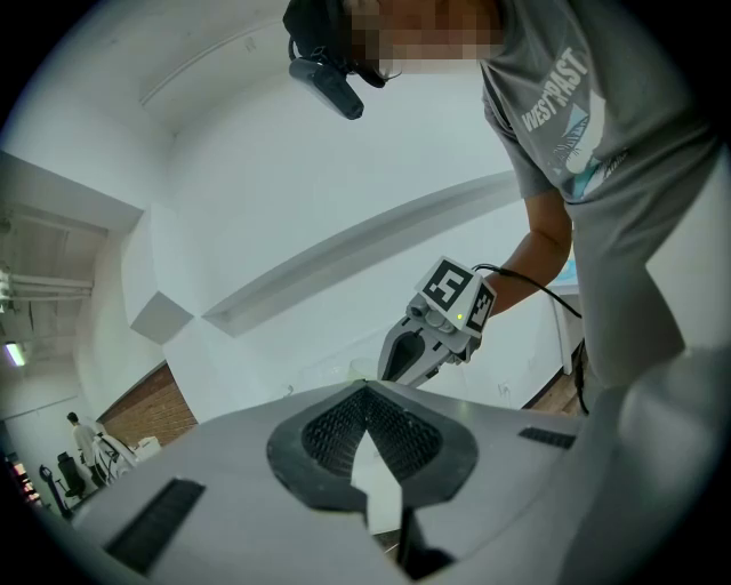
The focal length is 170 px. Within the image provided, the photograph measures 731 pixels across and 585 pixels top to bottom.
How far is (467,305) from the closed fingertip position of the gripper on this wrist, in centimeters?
12.4

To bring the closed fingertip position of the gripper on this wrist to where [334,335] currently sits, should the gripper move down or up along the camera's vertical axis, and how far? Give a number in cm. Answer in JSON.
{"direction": "down", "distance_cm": 14.0}

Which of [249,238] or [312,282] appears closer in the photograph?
[249,238]

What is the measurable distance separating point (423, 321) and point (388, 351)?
6.6 cm

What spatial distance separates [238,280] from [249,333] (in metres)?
0.31

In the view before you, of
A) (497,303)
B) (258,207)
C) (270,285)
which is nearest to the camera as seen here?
(497,303)

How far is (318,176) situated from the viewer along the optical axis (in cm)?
59.7

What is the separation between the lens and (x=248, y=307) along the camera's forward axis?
77.3cm

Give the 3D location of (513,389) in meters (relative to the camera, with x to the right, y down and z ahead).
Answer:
(0.946, 0.609, 0.823)

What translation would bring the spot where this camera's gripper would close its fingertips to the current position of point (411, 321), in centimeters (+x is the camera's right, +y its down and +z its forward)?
(5.9, -1.3, 13.7)

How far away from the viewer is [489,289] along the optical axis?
18.0 cm

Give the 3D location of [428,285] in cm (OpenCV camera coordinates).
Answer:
(8.2, -1.2, 21.7)

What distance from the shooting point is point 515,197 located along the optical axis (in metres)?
0.82

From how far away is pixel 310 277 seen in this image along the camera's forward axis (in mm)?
789

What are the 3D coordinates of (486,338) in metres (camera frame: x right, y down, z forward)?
(0.652, 0.242, 0.813)

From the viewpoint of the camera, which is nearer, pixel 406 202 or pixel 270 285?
pixel 406 202

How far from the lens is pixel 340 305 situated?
0.80 metres

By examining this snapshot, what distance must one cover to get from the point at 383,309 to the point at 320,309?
296 millimetres

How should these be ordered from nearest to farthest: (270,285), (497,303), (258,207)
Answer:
1. (497,303)
2. (258,207)
3. (270,285)

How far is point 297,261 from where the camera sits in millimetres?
696

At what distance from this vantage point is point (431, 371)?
205mm

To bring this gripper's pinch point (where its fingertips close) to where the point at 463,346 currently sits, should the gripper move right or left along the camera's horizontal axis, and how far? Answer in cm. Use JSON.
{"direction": "right", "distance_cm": 10.8}

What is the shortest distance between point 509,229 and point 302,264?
1196 millimetres

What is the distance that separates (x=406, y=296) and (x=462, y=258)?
0.36m

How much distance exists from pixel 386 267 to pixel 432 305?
2.014 feet

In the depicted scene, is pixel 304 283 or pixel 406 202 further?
pixel 304 283

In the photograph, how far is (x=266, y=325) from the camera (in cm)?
77.8
